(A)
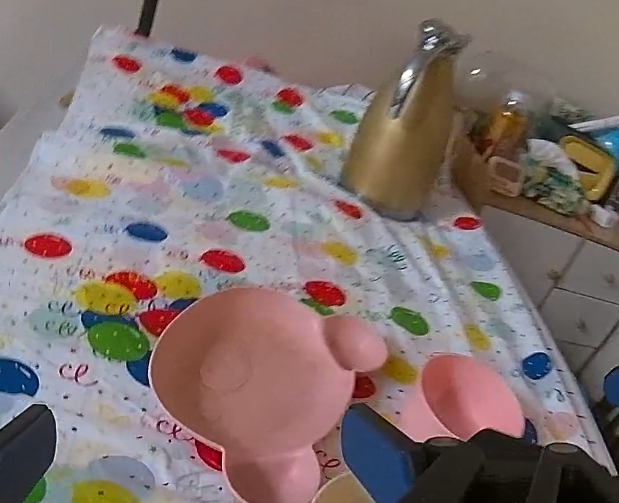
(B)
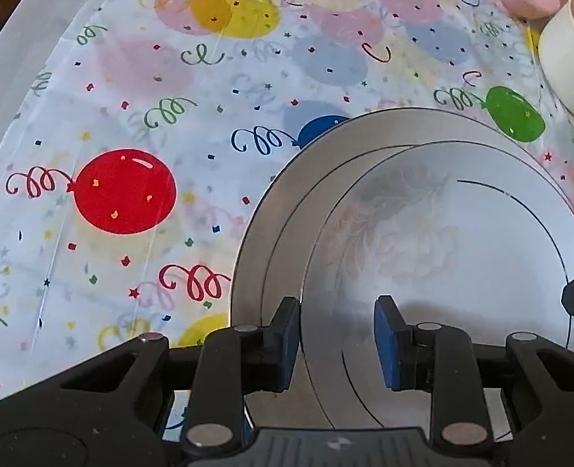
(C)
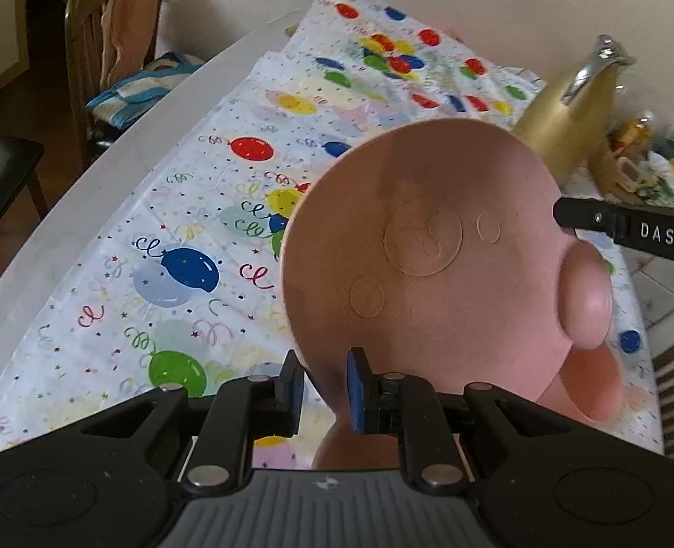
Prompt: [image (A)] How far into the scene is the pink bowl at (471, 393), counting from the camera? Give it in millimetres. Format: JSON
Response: {"answer_mm": 505}

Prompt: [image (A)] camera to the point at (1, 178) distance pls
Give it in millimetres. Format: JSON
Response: {"answer_mm": 570}

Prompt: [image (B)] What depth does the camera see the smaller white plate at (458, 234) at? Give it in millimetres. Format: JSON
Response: {"answer_mm": 190}

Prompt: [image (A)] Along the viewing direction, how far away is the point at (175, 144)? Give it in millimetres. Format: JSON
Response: {"answer_mm": 744}

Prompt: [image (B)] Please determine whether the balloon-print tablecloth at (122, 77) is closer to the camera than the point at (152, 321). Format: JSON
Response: {"answer": false}

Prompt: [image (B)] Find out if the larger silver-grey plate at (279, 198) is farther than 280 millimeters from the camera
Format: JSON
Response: {"answer": false}

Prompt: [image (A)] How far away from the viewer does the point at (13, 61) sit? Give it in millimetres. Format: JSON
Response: {"answer_mm": 988}

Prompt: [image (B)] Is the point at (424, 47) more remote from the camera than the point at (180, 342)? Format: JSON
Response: {"answer": true}

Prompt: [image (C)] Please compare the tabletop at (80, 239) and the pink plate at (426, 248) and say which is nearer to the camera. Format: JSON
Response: {"answer": "pink plate"}

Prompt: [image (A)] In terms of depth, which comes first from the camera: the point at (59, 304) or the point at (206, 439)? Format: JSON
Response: {"answer": "point at (206, 439)"}

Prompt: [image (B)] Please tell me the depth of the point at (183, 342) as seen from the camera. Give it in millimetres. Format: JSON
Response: {"answer_mm": 178}

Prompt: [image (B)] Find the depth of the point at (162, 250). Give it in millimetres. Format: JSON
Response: {"answer_mm": 188}

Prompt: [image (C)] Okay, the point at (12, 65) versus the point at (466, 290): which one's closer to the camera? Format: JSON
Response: {"answer": "point at (466, 290)"}

